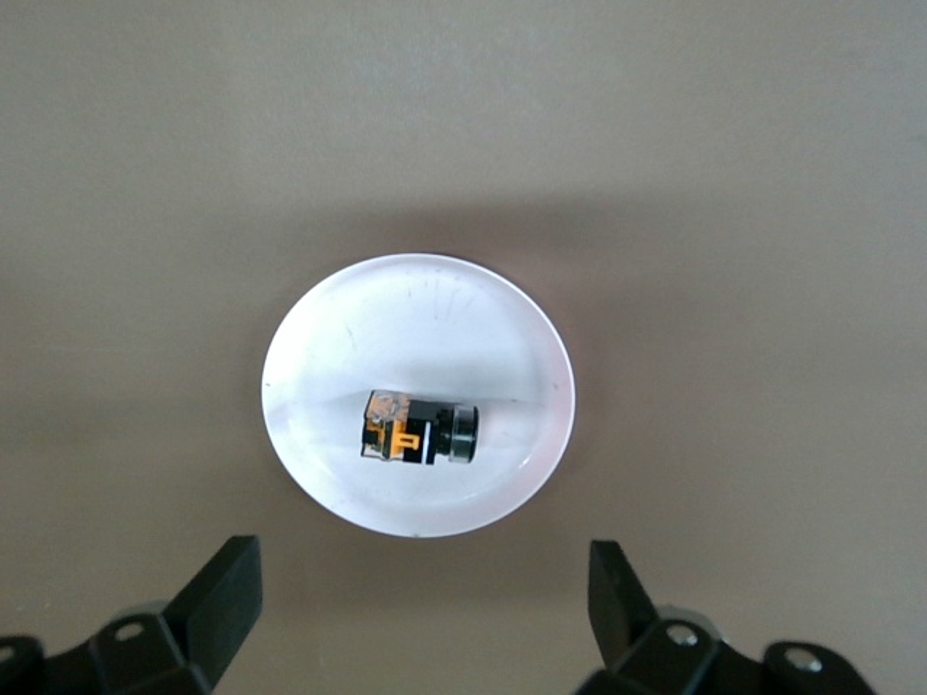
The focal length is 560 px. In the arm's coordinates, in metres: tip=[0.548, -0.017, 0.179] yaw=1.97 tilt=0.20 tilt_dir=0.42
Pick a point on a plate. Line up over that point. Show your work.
Plate: at (429, 326)
Going straight down, the gripper lands at: (444, 354)
Error right in the image: about -0.008 m
Error up in the image: about 0.017 m
Image right, in the arm's axes = (cos(yaw), sin(yaw)) = (cos(1.97), sin(1.97)) = (-0.389, 0.921)
Image up, in the arm's axes = (-sin(yaw), cos(yaw)) = (-0.921, -0.389)
Move = error right * image right + error up * image up = -0.008 * (-0.389, 0.921) + 0.017 * (-0.921, -0.389) = (-0.013, -0.014) m
Goal = tip + move = (0.548, -0.017) + (-0.013, -0.014) = (0.535, -0.031) m
Distance to move = sqrt((-0.013)^2 + (-0.014)^2) = 0.019 m
Lined up before moving (within 0.02 m)? 0.019 < 0.02, so yes
